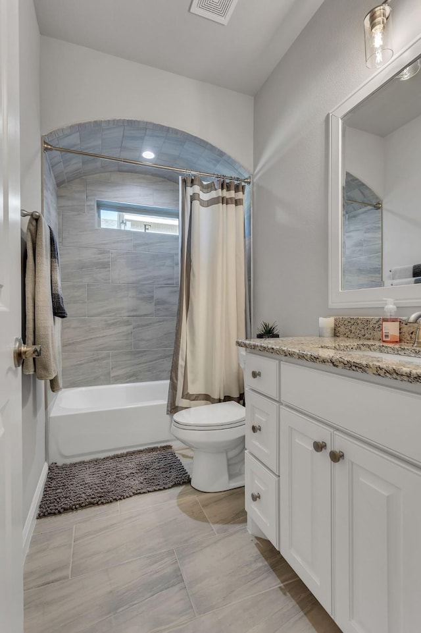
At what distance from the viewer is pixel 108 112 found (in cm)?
198

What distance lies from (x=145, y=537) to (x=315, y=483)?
0.94 meters

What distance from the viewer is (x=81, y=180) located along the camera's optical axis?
9.58 feet

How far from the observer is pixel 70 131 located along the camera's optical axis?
1.99 metres

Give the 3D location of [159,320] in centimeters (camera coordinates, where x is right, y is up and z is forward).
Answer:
(-54, -4, 319)

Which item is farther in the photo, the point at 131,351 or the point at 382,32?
the point at 131,351

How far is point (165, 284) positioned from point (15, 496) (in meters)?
2.57

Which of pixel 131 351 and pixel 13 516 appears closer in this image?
pixel 13 516

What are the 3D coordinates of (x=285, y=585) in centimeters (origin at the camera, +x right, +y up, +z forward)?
(28, -102, 114)

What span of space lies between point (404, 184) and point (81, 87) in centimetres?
200

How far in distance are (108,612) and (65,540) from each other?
1.52 feet

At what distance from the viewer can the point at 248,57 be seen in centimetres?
200

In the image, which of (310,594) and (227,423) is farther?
(227,423)

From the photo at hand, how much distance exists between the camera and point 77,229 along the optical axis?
9.48 ft

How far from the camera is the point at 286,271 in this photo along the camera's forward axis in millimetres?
1951

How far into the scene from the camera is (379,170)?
1311mm

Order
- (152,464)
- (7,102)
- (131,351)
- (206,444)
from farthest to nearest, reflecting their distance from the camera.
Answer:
(131,351) > (152,464) > (206,444) > (7,102)

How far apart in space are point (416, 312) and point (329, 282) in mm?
494

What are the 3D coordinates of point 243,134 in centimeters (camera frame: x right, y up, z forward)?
(26, 143, 236)

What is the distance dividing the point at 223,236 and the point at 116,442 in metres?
1.71

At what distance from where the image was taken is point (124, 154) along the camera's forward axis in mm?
2666

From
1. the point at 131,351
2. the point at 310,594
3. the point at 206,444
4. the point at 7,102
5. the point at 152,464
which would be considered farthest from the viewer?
the point at 131,351

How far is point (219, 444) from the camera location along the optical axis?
5.44 ft
